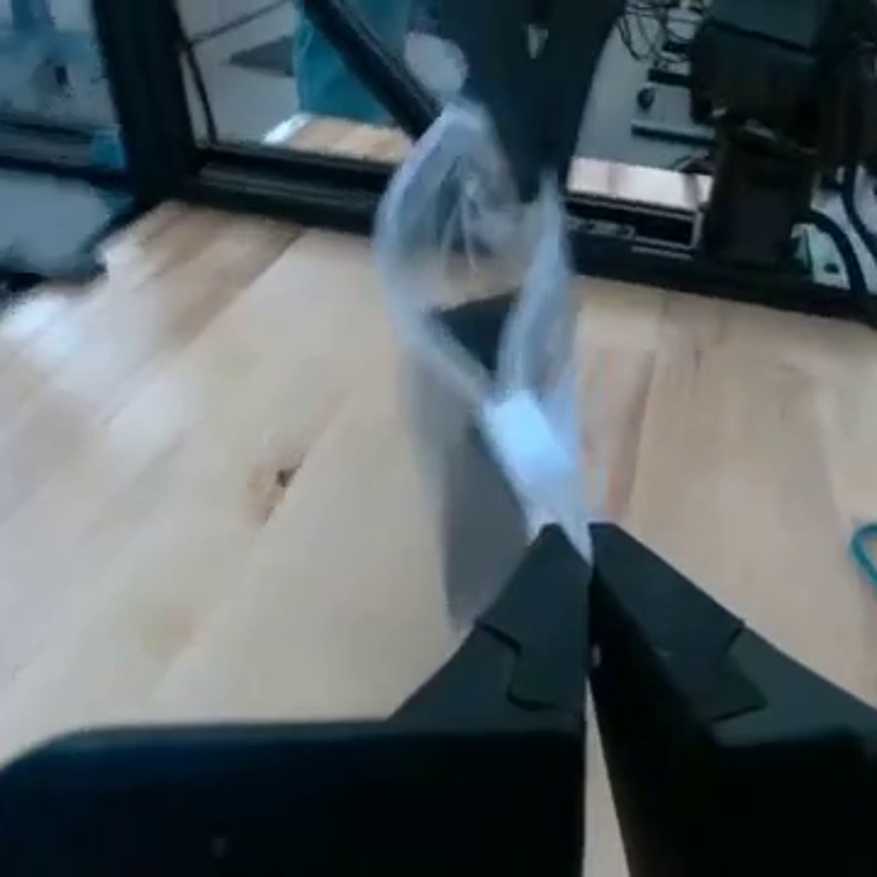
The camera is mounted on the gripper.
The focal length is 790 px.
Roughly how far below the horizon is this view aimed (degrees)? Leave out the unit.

40

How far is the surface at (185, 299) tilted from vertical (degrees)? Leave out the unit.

90

